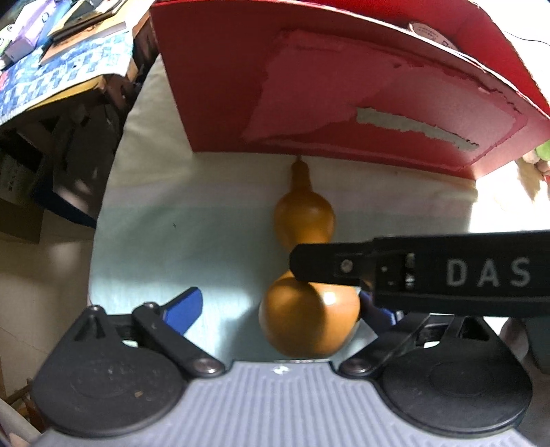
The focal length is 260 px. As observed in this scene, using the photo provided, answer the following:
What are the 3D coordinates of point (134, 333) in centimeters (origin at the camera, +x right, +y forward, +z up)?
(-5.9, 8.4, -4.2)

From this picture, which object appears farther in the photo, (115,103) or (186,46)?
(115,103)

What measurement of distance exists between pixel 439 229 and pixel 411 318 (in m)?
0.14

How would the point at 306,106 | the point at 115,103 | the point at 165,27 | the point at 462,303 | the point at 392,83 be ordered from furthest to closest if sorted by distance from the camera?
the point at 115,103 → the point at 306,106 → the point at 392,83 → the point at 165,27 → the point at 462,303

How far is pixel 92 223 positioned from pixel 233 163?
2.805 feet

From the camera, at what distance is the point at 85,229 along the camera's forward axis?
0.84 m

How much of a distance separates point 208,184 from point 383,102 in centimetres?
12.6

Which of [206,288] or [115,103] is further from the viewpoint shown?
[115,103]

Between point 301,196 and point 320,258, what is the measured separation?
0.190ft

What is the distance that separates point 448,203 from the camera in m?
0.20

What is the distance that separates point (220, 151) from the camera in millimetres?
178

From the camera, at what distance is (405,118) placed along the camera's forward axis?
134 millimetres

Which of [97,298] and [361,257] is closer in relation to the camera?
[361,257]

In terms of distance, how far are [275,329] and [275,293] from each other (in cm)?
1.7

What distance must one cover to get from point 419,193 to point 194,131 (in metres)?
0.18

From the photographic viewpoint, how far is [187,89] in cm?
11.3

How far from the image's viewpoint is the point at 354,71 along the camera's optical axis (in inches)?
4.02

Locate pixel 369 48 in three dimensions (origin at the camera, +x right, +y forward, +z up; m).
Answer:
(0.037, 0.086, 0.077)

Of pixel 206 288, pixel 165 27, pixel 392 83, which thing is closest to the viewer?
pixel 165 27

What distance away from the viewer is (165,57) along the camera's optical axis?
0.09 metres

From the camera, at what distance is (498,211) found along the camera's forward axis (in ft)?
0.70

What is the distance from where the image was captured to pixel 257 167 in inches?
7.17

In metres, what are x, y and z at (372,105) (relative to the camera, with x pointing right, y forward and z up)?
(0.050, 0.126, 0.069)
